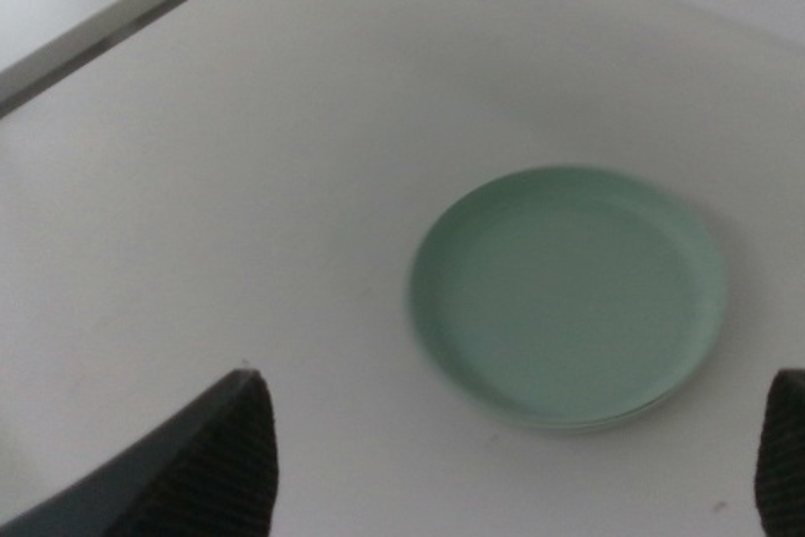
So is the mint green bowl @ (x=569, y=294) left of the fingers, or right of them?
right
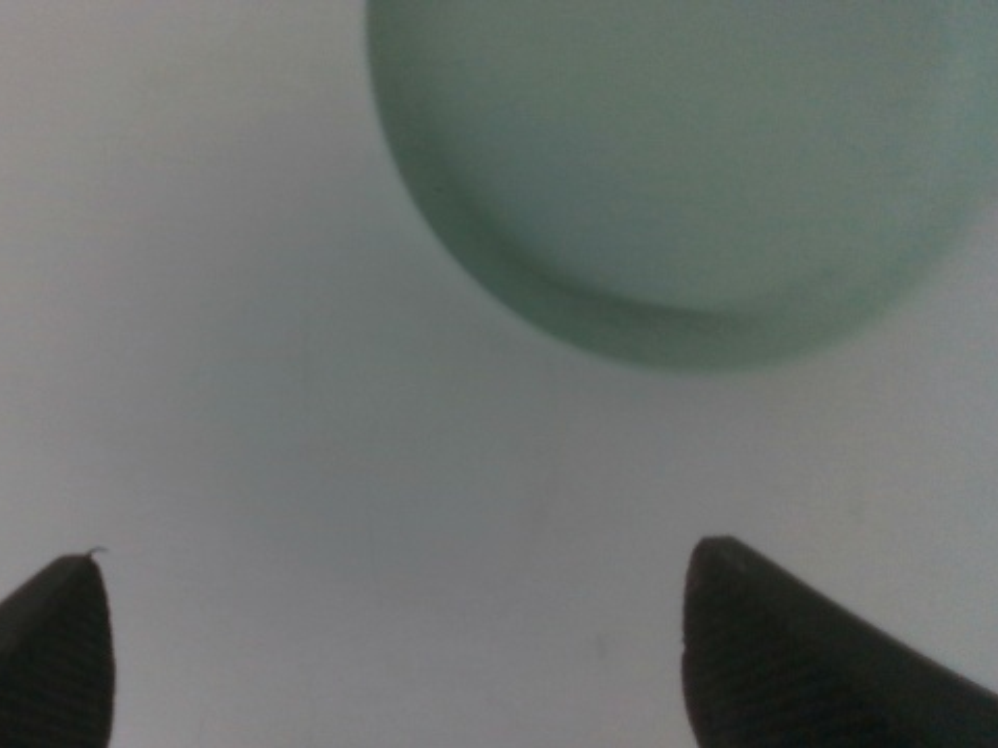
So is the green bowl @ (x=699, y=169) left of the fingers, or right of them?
right
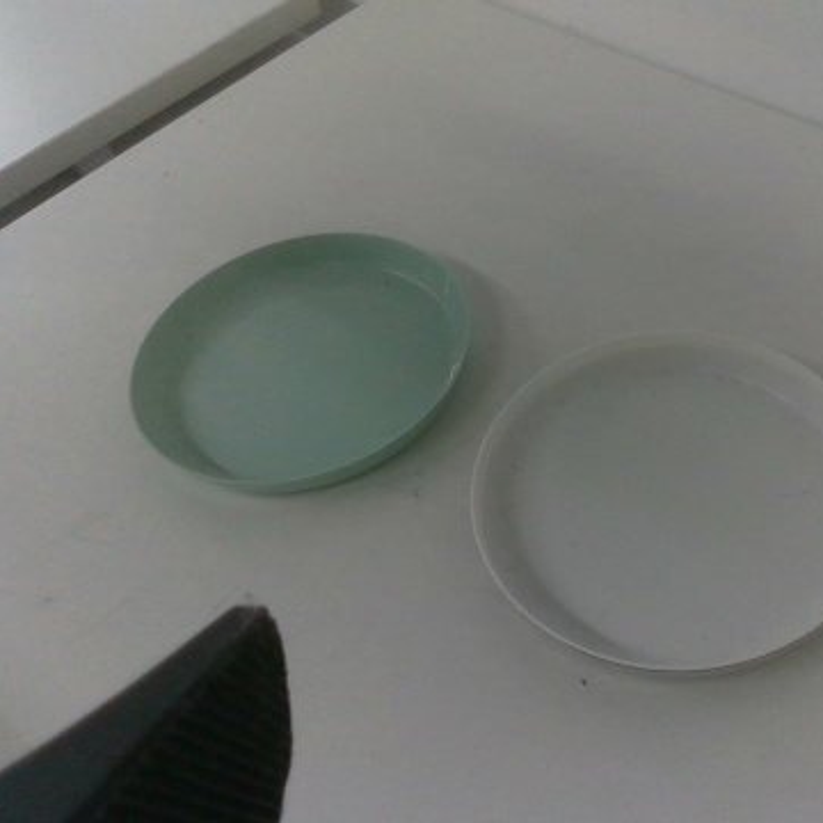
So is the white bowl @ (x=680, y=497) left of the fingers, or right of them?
right
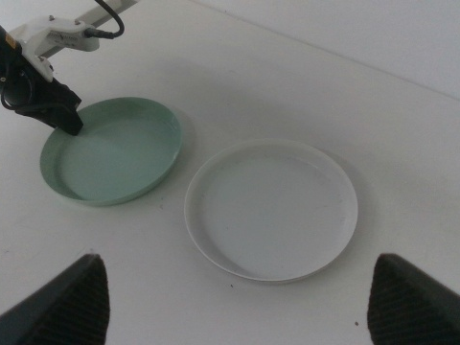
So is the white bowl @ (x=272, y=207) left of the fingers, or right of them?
right
